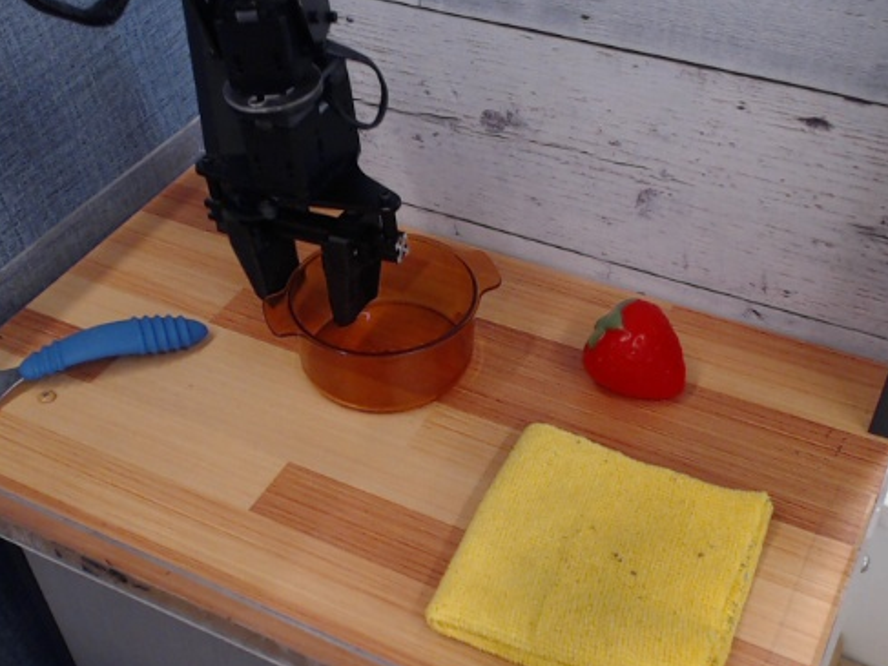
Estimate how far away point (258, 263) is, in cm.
50.7
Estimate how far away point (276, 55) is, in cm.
42.7
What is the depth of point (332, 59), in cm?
46.3
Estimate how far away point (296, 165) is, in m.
0.457
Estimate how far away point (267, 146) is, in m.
0.458
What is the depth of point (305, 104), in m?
0.439
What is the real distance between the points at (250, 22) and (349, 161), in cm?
8.3
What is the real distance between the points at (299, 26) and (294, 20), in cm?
0.4
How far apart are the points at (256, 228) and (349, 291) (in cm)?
5.1
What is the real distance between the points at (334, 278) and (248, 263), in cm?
4.8
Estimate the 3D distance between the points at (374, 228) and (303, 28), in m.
0.088
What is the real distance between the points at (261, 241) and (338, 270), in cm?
4.6
